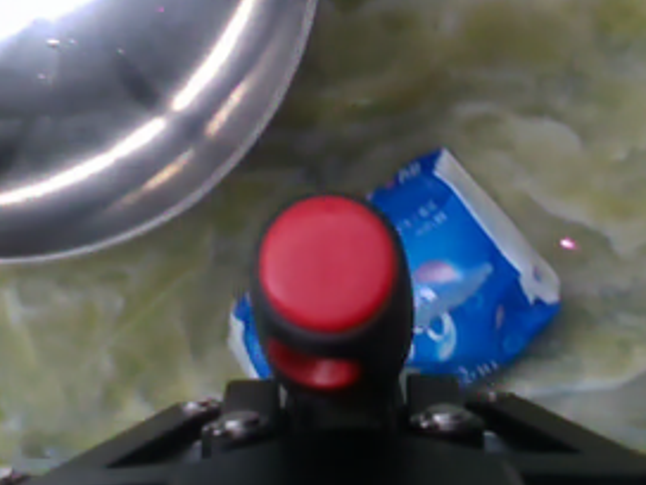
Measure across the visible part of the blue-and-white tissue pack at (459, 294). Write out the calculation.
Real span ≈ 10.6 cm
Opposite edges: (374, 194), (514, 359)
Span in the image = √((514 − 374)² + (359 − 194)²) = 216 px
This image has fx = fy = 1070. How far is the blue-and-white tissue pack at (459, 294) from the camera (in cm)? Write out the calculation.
Distance = focal length × real span ÷ span in the image = 1070 × 10.6 ÷ 216 = 52.5 cm
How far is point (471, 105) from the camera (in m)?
0.53
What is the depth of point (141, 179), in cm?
44.0
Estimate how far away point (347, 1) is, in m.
0.52
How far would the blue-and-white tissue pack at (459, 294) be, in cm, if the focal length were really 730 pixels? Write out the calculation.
Distance = focal length × real span ÷ span in the image = 730 × 10.6 ÷ 216 = 35.8 cm
